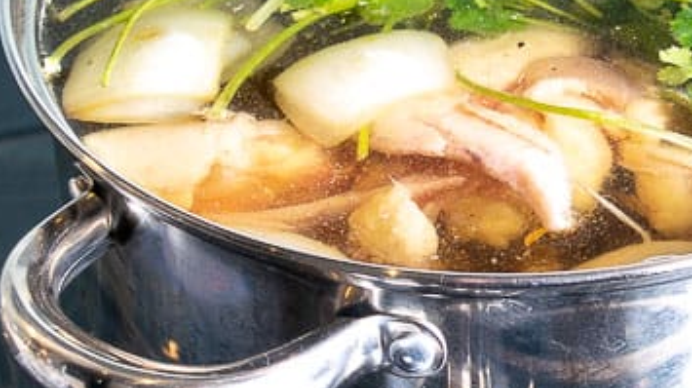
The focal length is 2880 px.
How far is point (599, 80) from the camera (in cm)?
75.6
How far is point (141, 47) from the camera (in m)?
0.762
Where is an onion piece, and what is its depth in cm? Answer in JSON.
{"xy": [361, 80], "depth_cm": 74.8}
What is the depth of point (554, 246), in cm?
70.9
